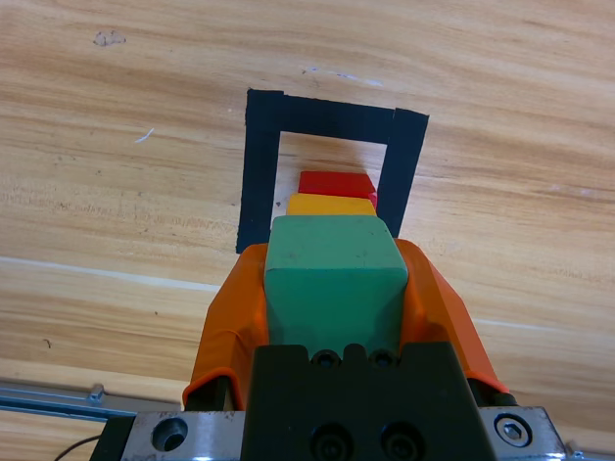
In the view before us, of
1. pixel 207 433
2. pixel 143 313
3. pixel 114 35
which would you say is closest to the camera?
pixel 207 433

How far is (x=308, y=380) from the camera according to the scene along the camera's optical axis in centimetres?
7.1

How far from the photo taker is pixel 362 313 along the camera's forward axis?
115 mm

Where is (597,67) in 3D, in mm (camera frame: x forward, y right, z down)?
(206, 155, -88)

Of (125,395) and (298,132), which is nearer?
(298,132)

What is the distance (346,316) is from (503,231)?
17.4cm

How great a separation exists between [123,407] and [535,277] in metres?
0.319

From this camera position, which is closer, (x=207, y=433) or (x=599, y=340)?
(x=207, y=433)

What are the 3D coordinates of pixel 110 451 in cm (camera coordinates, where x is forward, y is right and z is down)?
(7.1, -3.7, 4.2)

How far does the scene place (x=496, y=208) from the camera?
9.40 inches

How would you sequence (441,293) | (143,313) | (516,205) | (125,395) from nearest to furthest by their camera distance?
(441,293), (516,205), (143,313), (125,395)

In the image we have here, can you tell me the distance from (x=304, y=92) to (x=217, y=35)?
0.177ft

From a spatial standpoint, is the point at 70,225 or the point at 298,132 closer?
the point at 298,132

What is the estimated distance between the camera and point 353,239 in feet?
0.406

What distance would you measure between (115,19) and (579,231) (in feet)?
0.982

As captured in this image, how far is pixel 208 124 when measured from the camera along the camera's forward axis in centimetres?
22.3

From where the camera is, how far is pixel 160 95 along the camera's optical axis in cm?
21.6

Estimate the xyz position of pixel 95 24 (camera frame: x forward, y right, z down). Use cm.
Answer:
(20.3, -11.3, -11.0)

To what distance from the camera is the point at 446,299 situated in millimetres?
104

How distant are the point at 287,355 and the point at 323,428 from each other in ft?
0.055

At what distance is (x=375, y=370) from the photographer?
7.3 cm

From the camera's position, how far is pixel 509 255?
251 millimetres

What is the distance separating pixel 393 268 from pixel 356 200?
0.080 metres
